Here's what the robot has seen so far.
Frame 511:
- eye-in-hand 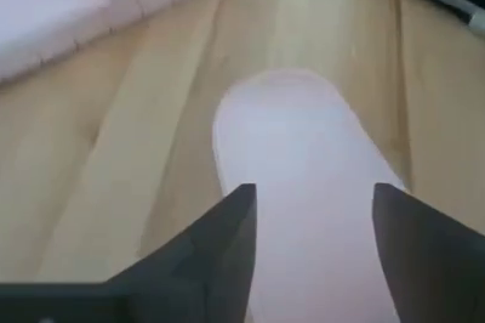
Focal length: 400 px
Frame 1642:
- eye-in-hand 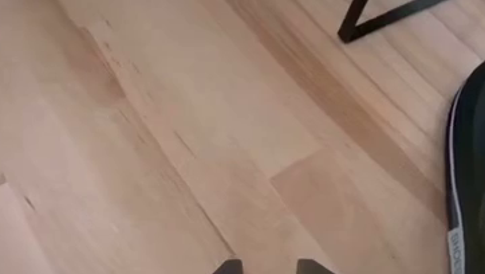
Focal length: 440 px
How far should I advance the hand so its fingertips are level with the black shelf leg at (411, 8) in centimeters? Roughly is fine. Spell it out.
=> Twenty-nine centimetres.
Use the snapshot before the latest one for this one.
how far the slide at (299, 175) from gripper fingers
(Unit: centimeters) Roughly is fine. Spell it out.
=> Eleven centimetres.
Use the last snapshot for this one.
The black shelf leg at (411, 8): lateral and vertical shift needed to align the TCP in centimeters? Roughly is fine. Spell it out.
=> Right fourteen centimetres, up eight centimetres.
